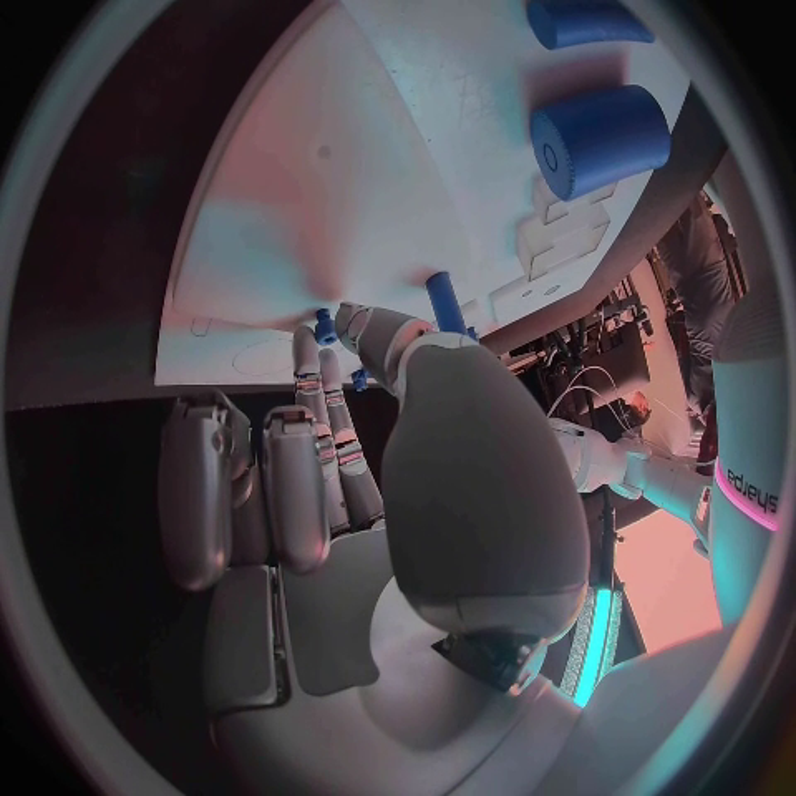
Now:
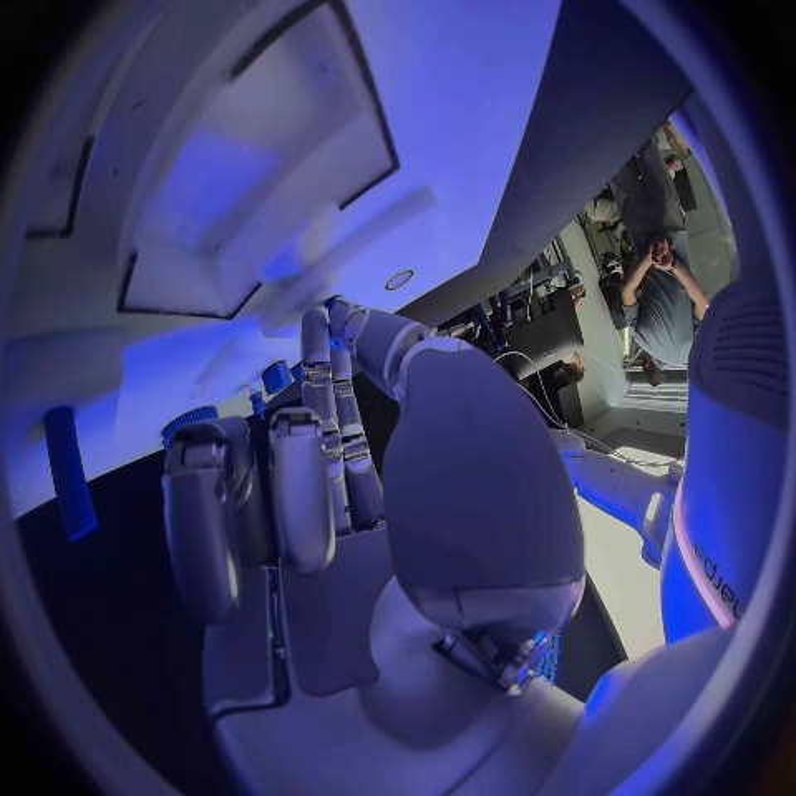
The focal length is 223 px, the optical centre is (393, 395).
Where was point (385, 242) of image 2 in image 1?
[562, 269]
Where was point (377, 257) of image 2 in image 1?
[554, 275]
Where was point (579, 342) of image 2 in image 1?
[646, 378]
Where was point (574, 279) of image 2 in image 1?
[642, 314]
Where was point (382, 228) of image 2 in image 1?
[564, 262]
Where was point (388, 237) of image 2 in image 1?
[564, 267]
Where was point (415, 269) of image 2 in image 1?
[558, 286]
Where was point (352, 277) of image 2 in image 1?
[541, 283]
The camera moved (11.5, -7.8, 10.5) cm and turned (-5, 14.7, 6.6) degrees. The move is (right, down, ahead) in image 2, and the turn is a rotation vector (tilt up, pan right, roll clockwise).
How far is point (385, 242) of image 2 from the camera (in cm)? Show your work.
Same point in image 1: (562, 269)
Lens distortion: too large to triangulate
Depth ≈ 10.0 cm
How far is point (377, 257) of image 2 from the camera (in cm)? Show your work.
Same point in image 1: (554, 275)
Lens distortion: too large to triangulate
Depth ≈ 11.1 cm
